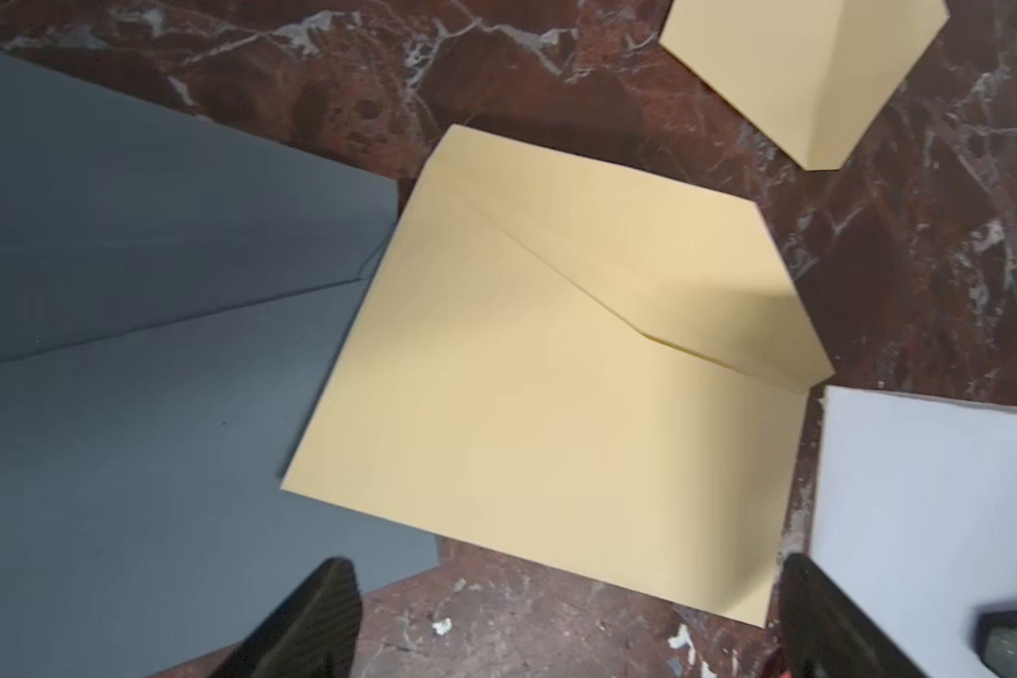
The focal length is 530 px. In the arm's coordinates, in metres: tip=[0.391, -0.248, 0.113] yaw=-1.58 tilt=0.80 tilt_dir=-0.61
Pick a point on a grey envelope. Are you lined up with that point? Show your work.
Grey envelope: at (97, 271)
Spot straight below the gripper: (428, 488)
Error right in the image ≈ -0.093 m
Error up in the image ≈ 0.061 m
Image right, in the arm's axes = (cos(yaw), sin(yaw)) = (cos(-1.58), sin(-1.58)) = (-0.009, -1.000)
Image up, in the arm's axes = (-sin(yaw), cos(yaw)) = (1.000, -0.009)
Move = error right · image right + error up · image up = -0.093 · (-0.009, -1.000) + 0.061 · (1.000, -0.009) = (0.062, 0.092) m
New position = tip + move = (0.391, -0.248) + (0.062, 0.092) = (0.453, -0.156) m
Length of the move = √(0.062² + 0.092²) = 0.111 m
Lined up (within 0.02 m)? 0.111 ≥ 0.02, so no
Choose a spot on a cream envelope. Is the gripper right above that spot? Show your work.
Cream envelope: at (581, 365)
Spot straight below the gripper: (428, 488)
Error right in the image ≈ 0.060 m
Error up in the image ≈ 0.039 m
Image right, in the arm's axes = (cos(yaw), sin(yaw)) = (cos(-1.58), sin(-1.58)) = (-0.009, -1.000)
Image up, in the arm's axes = (-sin(yaw), cos(yaw)) = (1.000, -0.009)
Move = error right · image right + error up · image up = 0.060 · (-0.009, -1.000) + 0.039 · (1.000, -0.009) = (0.038, -0.060) m
New position = tip + move = (0.391, -0.248) + (0.038, -0.060) = (0.429, -0.308) m
Length of the move = √(0.038² + (-0.060)²) = 0.071 m
Lined up (within 0.02 m)? 0.071 ≥ 0.02, so no
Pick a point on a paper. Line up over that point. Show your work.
Paper: at (804, 20)
Spot straight below the gripper: (428, 488)
Error right in the image ≈ 0.207 m
Error up in the image ≈ 0.226 m
Image right, in the arm's axes = (cos(yaw), sin(yaw)) = (cos(-1.58), sin(-1.58)) = (-0.009, -1.000)
Image up, in the arm's axes = (-sin(yaw), cos(yaw)) = (1.000, -0.009)
Move = error right · image right + error up · image up = 0.207 · (-0.009, -1.000) + 0.226 · (1.000, -0.009) = (0.224, -0.209) m
New position = tip + move = (0.391, -0.248) + (0.224, -0.209) = (0.615, -0.457) m
Length of the move = √(0.224² + (-0.209)²) = 0.306 m
Lined up before moving (within 0.02 m)? 0.306 ≥ 0.02, so no
